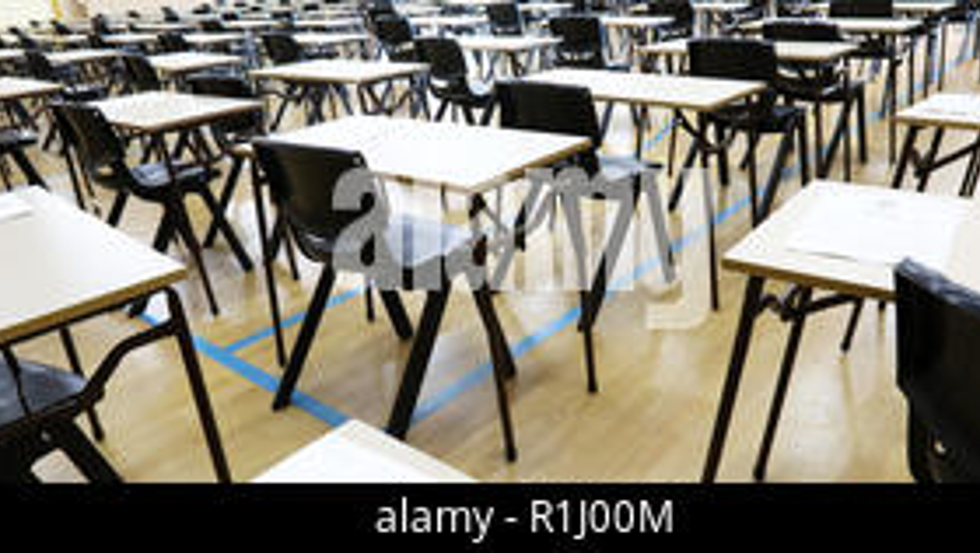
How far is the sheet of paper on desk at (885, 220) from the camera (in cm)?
145.5
